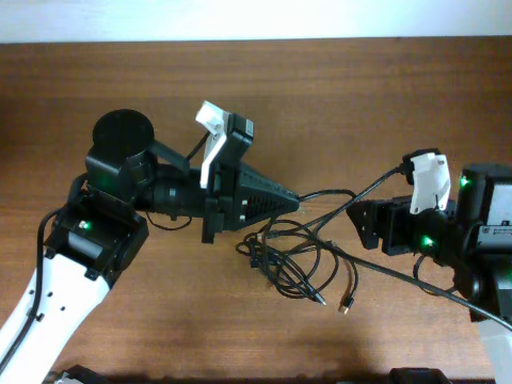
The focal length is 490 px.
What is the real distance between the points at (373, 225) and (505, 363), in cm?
21.6
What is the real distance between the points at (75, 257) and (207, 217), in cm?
13.4
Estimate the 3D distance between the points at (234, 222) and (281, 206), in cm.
5.5
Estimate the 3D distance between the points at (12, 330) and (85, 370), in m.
0.312
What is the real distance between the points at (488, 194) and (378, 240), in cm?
16.5
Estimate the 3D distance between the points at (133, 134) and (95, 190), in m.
0.075
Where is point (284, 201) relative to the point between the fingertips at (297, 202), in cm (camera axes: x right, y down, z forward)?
-1.5, -0.1, -0.9
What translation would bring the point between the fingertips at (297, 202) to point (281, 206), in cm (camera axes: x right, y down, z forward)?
-1.8, 0.5, -0.2
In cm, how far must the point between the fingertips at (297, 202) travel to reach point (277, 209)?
2.3
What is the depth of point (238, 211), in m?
0.531
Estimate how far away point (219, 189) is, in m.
0.487
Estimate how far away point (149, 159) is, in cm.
46.6
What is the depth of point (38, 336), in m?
0.433
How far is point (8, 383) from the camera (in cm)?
41.4
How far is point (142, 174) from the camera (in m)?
0.475
